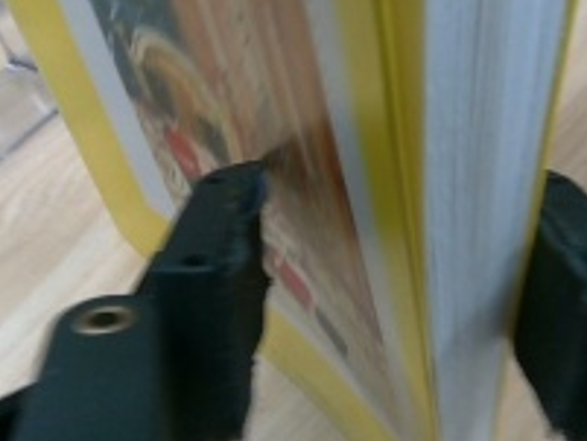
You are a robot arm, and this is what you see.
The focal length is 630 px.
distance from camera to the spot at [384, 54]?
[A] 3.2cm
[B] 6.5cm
[B]
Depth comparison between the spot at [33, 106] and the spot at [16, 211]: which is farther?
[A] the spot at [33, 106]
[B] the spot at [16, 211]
[A]
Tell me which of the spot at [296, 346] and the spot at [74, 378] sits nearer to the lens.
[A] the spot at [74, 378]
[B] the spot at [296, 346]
[A]
